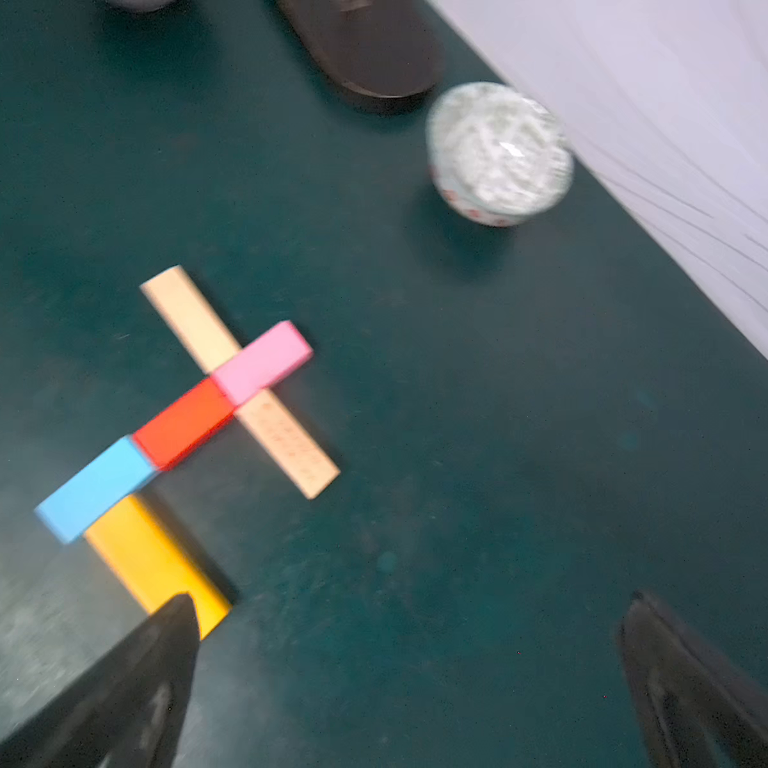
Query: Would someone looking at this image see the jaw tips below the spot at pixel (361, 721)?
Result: No
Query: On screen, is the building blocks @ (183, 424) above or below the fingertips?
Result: Above
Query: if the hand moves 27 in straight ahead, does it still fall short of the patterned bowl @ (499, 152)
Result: No
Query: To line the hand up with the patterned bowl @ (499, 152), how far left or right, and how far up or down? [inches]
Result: 3.4 right, then 3.4 up
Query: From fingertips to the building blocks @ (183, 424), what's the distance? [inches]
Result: 9.4
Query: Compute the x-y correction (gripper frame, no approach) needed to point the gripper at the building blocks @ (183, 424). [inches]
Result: 5.7 left, then 2.6 down
